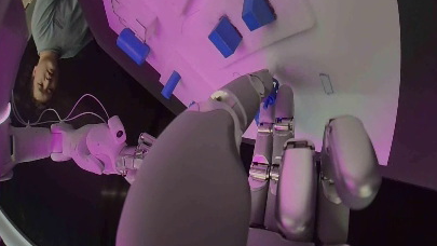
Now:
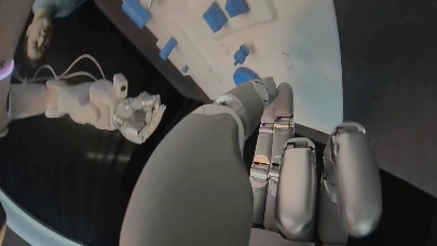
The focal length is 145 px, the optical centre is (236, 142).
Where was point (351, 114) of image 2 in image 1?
[402, 139]
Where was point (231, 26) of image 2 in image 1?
[248, 46]
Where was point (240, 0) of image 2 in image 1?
[262, 4]
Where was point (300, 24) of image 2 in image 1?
[349, 31]
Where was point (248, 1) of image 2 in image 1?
[274, 5]
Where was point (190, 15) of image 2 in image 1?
[192, 41]
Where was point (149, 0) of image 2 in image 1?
[143, 30]
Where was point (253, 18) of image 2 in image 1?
[280, 31]
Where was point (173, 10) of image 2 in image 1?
[172, 38]
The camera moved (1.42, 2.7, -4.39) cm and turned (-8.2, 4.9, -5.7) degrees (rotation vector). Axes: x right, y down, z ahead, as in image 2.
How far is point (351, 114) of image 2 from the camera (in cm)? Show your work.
Same point in image 1: (402, 139)
Lens distortion: too large to triangulate
Estimated depth: about 14.2 cm
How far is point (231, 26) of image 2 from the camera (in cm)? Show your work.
Same point in image 1: (248, 46)
Lens distortion: too large to triangulate
Estimated depth: about 14.8 cm
